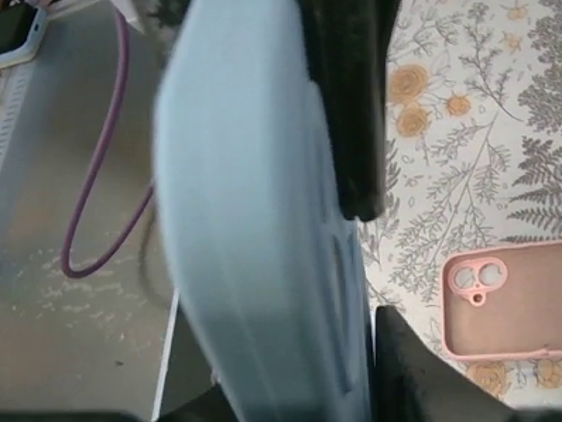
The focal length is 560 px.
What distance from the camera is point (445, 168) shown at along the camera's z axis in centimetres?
41.9

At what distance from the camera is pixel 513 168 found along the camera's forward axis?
389 millimetres

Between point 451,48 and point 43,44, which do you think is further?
point 43,44

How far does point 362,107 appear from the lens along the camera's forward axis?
0.07 m

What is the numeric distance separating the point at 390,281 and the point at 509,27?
23.2cm

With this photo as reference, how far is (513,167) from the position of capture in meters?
0.39

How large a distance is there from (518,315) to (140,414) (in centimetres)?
32.1

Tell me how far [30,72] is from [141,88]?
0.25 metres

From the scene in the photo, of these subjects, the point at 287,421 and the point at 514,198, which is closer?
the point at 287,421

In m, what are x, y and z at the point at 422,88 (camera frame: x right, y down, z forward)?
(0.120, -0.103, 0.462)

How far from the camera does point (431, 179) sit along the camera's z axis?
42.1cm

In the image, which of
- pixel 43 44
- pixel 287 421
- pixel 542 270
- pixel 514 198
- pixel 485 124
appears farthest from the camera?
pixel 43 44

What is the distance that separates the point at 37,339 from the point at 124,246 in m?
0.13

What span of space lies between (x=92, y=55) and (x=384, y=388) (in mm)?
754

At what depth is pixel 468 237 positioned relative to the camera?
386mm

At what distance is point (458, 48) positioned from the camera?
0.46 m

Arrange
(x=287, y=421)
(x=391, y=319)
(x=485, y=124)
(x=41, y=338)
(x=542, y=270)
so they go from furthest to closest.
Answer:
(x=41, y=338), (x=485, y=124), (x=542, y=270), (x=391, y=319), (x=287, y=421)

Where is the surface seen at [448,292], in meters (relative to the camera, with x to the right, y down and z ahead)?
(0.117, 0.057, 0.373)

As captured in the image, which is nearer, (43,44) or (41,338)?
(41,338)

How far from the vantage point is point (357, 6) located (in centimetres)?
6.4

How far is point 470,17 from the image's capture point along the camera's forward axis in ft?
1.53

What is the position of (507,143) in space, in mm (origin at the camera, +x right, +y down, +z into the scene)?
(169, -51, 400)

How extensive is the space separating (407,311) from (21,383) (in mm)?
402
